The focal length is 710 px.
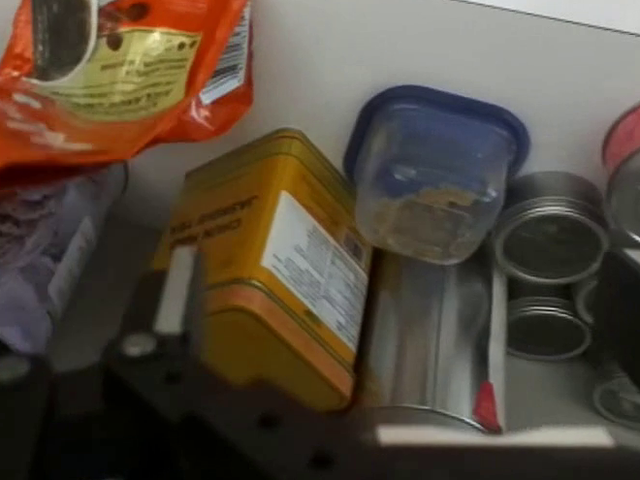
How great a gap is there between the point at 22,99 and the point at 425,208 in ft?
0.556

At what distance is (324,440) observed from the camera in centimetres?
9.0

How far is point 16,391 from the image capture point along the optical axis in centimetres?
10.1

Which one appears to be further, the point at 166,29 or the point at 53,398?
the point at 166,29

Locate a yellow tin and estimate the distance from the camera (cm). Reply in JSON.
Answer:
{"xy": [272, 275], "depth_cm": 29.9}

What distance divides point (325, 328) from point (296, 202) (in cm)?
6.0

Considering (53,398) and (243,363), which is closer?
(53,398)

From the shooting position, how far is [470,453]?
0.099 m

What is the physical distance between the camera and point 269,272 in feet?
0.981

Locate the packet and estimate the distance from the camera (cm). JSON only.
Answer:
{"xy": [127, 67], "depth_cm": 27.2}

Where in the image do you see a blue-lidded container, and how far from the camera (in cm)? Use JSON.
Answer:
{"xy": [436, 168], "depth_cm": 30.8}

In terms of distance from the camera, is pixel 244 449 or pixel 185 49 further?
pixel 185 49

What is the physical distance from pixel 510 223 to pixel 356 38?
113mm

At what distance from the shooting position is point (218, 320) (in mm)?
292

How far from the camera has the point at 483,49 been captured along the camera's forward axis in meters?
0.301

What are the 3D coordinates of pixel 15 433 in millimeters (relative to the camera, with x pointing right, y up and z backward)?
(-40, -26, -93)

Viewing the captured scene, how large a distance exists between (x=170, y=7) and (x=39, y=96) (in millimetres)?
63

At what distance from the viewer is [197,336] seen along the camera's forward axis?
12.9cm

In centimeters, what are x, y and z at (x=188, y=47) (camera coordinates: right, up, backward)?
(-5.2, 7.6, -27.2)

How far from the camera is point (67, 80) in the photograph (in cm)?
27.9
